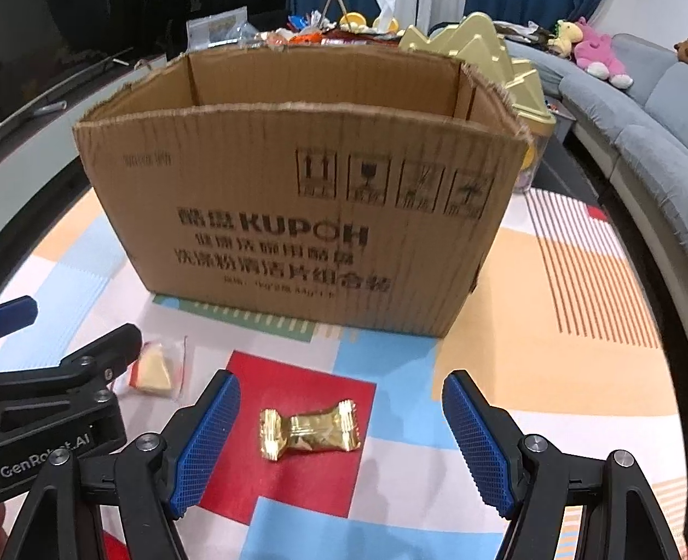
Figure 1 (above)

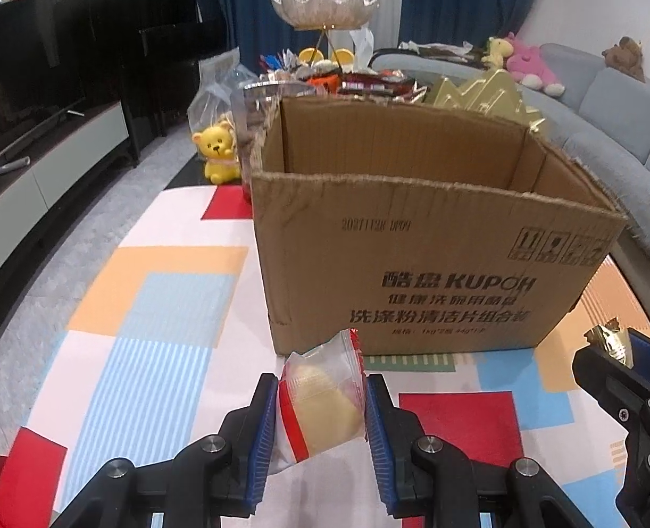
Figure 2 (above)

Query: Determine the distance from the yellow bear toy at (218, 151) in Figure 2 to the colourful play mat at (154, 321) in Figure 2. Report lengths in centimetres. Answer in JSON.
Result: {"result_cm": 26.0}
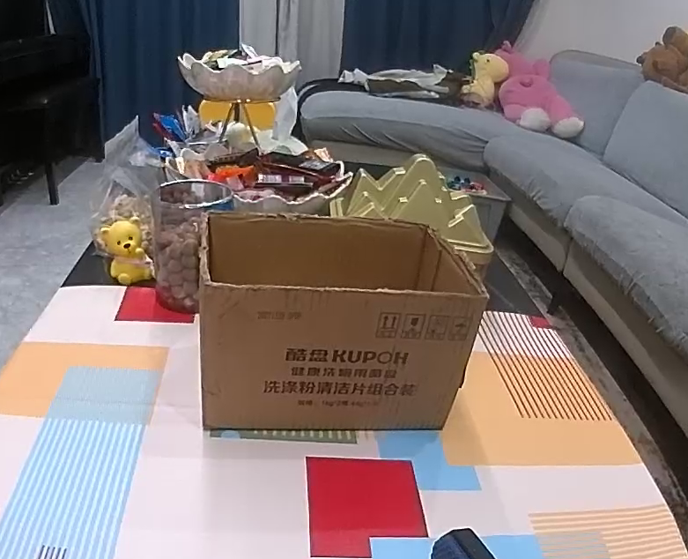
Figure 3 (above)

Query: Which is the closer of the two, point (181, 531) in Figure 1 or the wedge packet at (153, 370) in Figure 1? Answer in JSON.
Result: {"result": "point (181, 531) in Figure 1"}
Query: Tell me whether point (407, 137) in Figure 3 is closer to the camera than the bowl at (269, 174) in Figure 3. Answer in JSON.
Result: {"result": false}
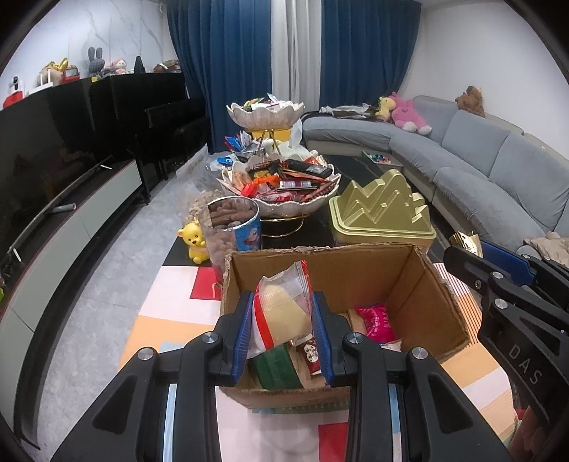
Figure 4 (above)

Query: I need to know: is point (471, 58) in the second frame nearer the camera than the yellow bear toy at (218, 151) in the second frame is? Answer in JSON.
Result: {"result": false}
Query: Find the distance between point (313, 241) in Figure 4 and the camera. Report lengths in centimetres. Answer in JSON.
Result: {"result_cm": 48.9}
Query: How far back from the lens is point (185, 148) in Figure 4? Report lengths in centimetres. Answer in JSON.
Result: {"result_cm": 167.9}
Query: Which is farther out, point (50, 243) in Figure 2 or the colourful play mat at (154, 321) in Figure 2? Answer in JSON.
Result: {"result": "point (50, 243) in Figure 2"}
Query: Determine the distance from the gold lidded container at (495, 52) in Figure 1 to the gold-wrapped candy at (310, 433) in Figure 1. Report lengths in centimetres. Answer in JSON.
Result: {"result_cm": 38.5}
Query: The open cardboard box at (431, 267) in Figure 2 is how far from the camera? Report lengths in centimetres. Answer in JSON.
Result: {"result_cm": 17.4}
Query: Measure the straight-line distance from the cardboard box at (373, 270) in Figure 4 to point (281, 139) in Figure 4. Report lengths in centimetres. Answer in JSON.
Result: {"result_cm": 76.8}
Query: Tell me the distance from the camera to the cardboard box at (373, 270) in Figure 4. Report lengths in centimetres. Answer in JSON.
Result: {"result_cm": 26.7}
